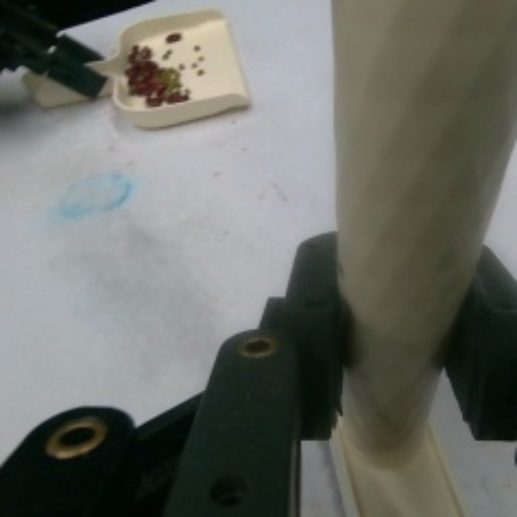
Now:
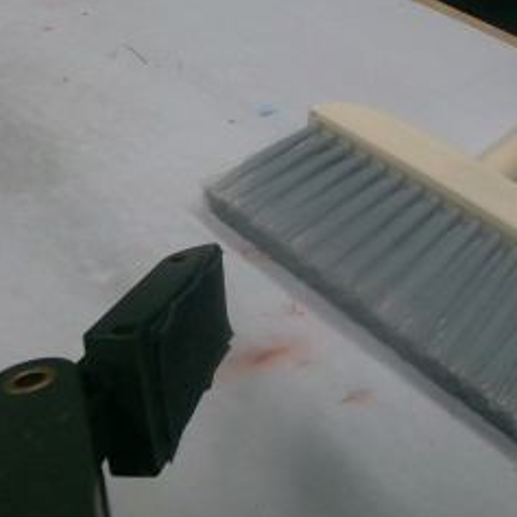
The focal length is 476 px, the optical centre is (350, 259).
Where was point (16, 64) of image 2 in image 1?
[193, 220]
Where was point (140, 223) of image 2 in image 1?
hidden
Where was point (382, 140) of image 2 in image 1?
hidden
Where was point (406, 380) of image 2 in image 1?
out of view
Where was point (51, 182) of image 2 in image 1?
[209, 348]
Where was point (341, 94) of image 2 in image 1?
hidden
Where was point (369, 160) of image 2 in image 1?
hidden
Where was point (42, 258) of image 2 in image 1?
hidden
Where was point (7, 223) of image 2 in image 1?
[180, 391]
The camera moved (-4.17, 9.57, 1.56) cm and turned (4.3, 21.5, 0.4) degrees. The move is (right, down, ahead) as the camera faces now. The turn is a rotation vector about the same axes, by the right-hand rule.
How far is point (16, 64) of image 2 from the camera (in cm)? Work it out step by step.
In image 1: (193, 220)
Lens distortion: small
With the camera's turn undone = (193, 220) rotated by (-4.3, -21.5, -0.4) degrees = (-45, 253)
Shift in y = 253 − 64 = 189 px
Pixels from centre = 253 − 259 = -6 px
Depth = (focal length × move down − pixels from centre × move ahead) / shift = (476 × 9.57 − (-6) × 1.56) / 189 = (4555.32 − (-9.36)) / 189 = 4564.68 / 189 = 24.2 cm
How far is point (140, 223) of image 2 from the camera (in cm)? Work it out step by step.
In image 1: hidden, so can't triangulate
Depth by eye ≈ 18.1 cm
